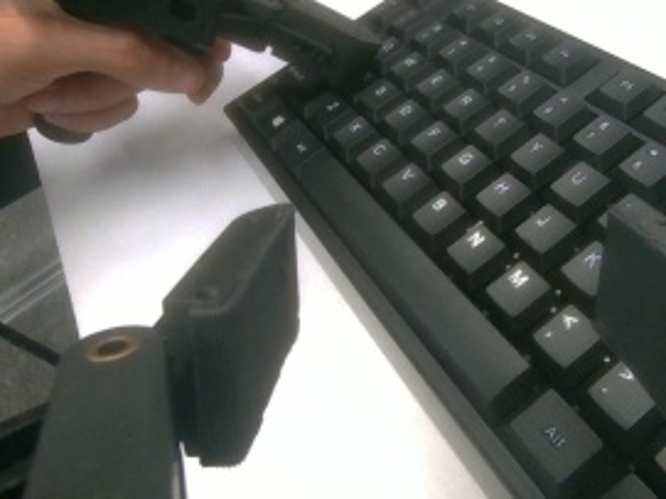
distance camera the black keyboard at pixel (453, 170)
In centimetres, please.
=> 17.9 centimetres
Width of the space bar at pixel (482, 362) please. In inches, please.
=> 0.6 inches
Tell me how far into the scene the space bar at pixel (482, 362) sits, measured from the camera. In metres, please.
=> 0.138 metres
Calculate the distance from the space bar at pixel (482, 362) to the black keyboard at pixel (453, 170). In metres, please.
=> 0.066 metres
